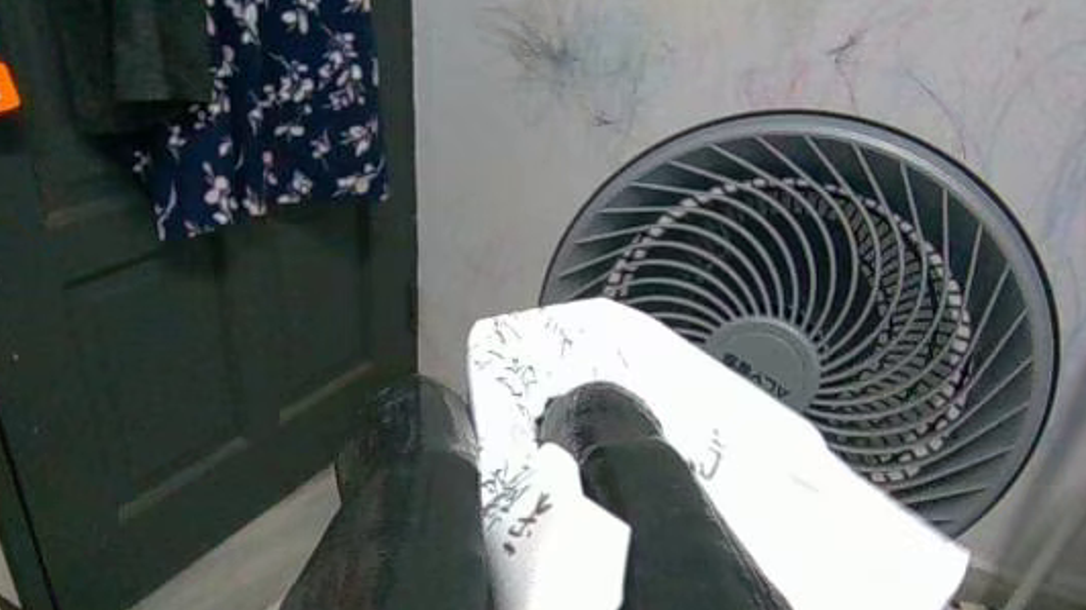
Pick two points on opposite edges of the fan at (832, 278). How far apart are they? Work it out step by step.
Real span ≈ 24.7 cm
Edges: (629, 163), (1049, 402)
Apparent span = √((1049 - 629)² + (402 - 163)²) = 483 px
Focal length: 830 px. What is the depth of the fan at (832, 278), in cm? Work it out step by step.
Distance from the camera = focal length · real span / apparent span = 830 · 24.7 / 483 = 42.4 cm
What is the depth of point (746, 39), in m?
1.112
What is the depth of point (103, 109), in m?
0.946
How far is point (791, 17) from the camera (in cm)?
107.1
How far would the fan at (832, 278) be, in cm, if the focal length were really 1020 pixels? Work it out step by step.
Distance from the camera = focal length · real span / apparent span = 1020 · 24.7 / 483 = 52.2 cm
